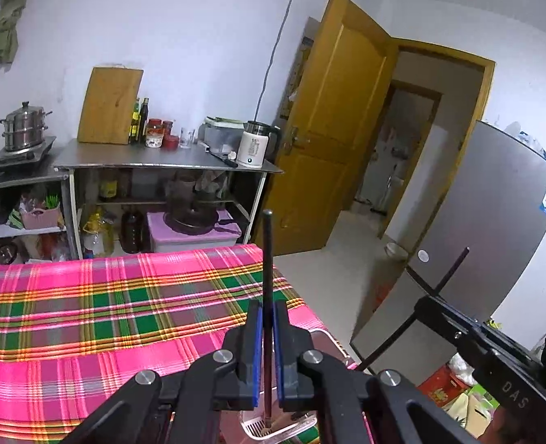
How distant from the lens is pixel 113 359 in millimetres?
284

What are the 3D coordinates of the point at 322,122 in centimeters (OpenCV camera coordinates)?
(31.9, -64.4, 150.8)

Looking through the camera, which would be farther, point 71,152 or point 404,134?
point 404,134

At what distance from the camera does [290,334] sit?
88mm

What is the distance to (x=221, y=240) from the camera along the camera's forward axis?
1.42m

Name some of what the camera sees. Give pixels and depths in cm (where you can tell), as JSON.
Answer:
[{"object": "grey fridge", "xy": [488, 223]}, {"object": "pink plaid cloth", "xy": [89, 324], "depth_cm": 31.6}, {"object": "yellow door", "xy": [329, 141], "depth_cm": 162.3}, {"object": "pink utensil holder", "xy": [272, 436]}, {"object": "dark chopstick", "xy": [268, 251], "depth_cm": 10.6}]

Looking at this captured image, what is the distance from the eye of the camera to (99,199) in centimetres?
119.3

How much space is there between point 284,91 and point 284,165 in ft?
2.02

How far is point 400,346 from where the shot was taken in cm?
104.5

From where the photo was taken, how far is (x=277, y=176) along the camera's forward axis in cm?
153.8

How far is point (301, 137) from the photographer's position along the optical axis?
4.833 ft

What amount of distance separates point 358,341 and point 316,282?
603 mm

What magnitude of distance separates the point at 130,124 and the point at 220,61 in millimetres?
662

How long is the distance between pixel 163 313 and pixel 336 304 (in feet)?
4.78

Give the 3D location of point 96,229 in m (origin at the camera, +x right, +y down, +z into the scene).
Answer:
(-1.007, 0.022, 1.171)

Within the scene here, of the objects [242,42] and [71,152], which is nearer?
[71,152]

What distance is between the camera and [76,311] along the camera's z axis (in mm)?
327

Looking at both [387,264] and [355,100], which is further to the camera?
[387,264]
